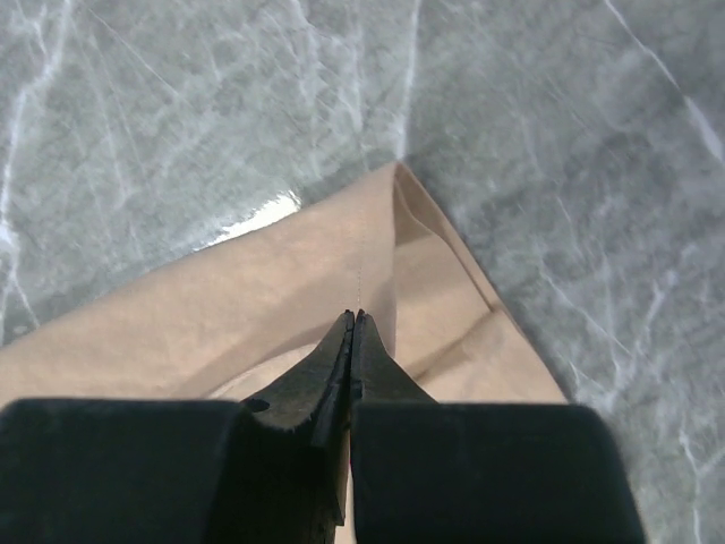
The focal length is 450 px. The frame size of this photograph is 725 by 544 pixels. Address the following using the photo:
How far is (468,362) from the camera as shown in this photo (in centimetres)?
22.5

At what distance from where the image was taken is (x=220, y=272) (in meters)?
0.233

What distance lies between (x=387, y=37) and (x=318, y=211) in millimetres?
85

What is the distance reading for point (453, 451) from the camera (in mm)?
32

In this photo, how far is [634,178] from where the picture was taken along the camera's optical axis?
0.203 meters

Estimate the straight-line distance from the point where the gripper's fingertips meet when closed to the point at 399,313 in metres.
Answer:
0.079

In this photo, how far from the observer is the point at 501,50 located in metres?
0.196

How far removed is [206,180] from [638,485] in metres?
0.281

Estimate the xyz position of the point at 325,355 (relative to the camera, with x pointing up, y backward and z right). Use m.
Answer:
(-0.020, -0.105, -0.011)

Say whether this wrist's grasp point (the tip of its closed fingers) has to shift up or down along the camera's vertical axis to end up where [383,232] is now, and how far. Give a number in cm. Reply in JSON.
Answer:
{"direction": "up", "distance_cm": 3.6}

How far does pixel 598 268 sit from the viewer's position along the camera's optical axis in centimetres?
21.4

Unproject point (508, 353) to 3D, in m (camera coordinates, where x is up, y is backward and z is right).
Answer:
(-0.042, -0.223, 0.069)

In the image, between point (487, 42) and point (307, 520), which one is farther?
point (487, 42)

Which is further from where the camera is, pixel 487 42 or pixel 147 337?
pixel 147 337

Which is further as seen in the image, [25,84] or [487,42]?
[25,84]

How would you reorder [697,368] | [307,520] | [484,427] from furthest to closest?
[697,368] > [307,520] > [484,427]

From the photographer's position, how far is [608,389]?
22.8 cm

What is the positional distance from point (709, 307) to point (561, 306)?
0.069m

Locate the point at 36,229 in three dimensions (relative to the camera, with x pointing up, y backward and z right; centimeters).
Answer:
(2.2, -24.2, -18.4)

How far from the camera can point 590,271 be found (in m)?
0.215

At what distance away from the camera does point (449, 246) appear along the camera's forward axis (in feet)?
0.711

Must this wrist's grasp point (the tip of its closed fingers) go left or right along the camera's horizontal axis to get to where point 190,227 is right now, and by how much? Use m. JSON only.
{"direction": "left", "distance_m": 0.089}

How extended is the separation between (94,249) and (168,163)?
0.066 m

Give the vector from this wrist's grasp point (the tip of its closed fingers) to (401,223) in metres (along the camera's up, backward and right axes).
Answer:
(0.040, -0.066, 0.020)

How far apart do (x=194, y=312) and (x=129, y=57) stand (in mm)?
130

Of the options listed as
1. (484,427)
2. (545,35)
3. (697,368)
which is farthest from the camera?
(697,368)

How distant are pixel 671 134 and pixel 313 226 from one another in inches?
6.66
